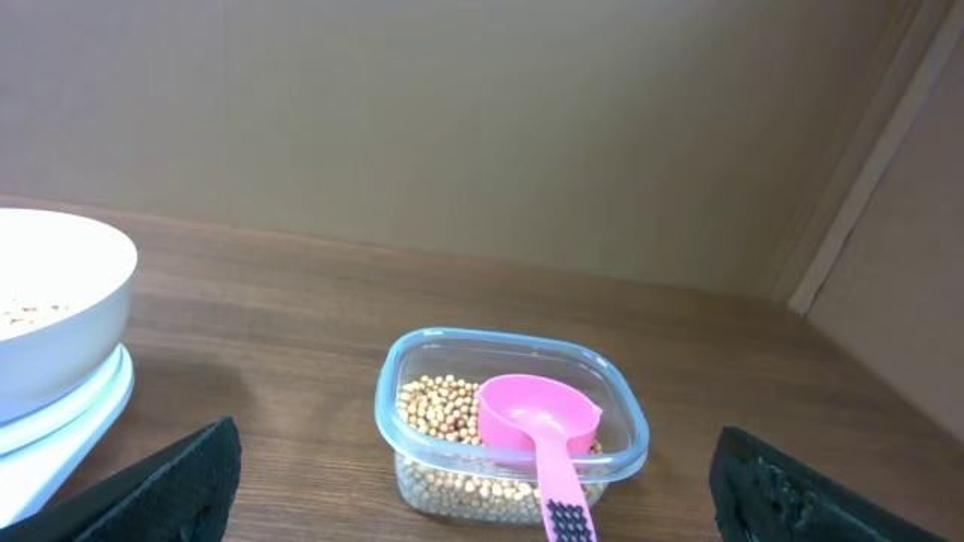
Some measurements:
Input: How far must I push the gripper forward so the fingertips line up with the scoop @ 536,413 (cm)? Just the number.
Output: 18.4
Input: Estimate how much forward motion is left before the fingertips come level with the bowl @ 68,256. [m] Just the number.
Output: 0.230
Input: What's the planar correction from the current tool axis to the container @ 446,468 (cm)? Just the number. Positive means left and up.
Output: [1.6, -12.3]
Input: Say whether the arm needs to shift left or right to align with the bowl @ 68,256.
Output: left
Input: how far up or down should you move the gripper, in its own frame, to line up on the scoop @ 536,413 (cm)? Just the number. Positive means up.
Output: -15.0
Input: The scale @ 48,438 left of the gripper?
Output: yes
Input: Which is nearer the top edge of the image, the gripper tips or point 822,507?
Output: the gripper tips
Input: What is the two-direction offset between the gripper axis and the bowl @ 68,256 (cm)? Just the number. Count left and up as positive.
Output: [28.1, -5.7]
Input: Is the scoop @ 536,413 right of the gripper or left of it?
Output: right
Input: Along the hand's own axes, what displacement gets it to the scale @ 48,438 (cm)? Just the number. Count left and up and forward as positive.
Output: [23.3, -12.1, 12.7]
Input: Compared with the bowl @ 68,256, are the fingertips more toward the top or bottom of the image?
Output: bottom
